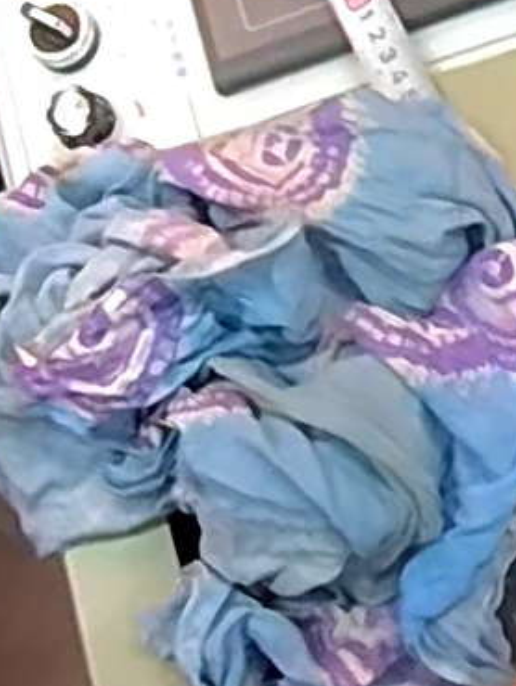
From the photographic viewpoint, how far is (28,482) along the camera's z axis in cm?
42.4

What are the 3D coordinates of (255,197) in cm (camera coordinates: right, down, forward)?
(-0.1, -5.2, 40.1)

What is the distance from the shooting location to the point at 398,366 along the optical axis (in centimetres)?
36.3

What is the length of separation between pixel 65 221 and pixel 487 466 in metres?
0.178

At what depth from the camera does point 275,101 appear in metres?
0.471

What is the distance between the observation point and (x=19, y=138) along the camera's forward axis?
19.64 inches

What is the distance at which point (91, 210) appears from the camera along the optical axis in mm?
424

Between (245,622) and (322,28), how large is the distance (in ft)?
0.784

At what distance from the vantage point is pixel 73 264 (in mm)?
398

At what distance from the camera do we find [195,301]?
0.380 meters

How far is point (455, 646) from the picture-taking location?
0.375 metres

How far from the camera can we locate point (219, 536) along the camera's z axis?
0.377 m

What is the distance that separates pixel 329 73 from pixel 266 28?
0.033 metres

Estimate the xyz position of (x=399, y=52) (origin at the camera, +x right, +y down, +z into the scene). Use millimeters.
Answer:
(58, -118, 454)

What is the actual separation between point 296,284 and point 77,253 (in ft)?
0.267

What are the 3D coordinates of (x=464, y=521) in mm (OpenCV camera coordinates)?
(67, 57, 363)
